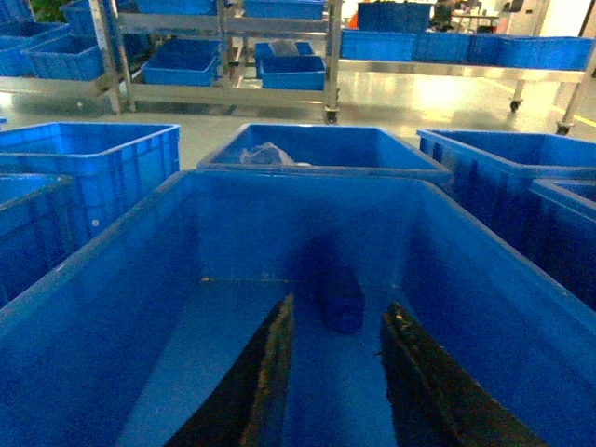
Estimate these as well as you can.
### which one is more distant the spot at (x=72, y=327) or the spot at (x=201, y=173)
spot at (x=201, y=173)

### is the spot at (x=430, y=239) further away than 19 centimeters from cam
Yes.

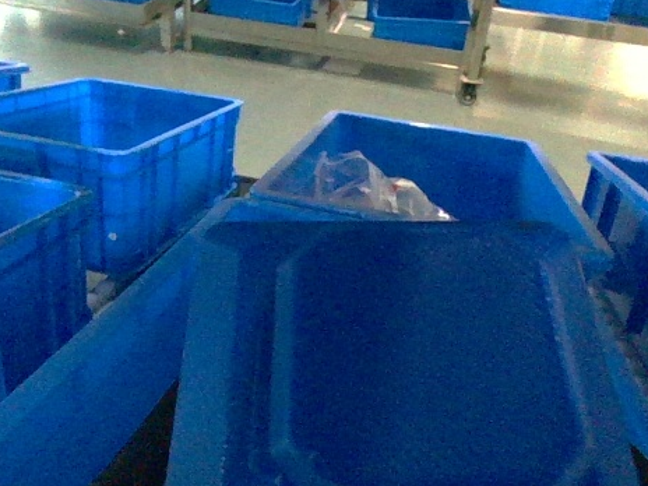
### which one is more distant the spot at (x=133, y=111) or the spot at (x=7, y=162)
spot at (x=133, y=111)

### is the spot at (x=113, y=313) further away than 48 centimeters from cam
No.

